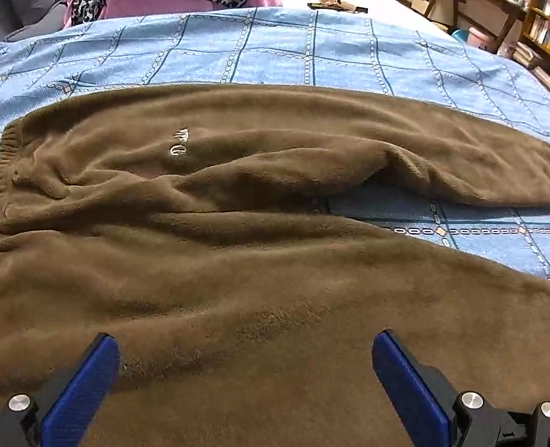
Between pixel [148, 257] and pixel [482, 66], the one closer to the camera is pixel [148, 257].
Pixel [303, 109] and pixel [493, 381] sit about 35 centimetres from each other.
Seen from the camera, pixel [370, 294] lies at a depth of 22 centimetres.
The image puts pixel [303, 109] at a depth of 37 centimetres.
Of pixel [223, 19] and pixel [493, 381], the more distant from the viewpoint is pixel [223, 19].
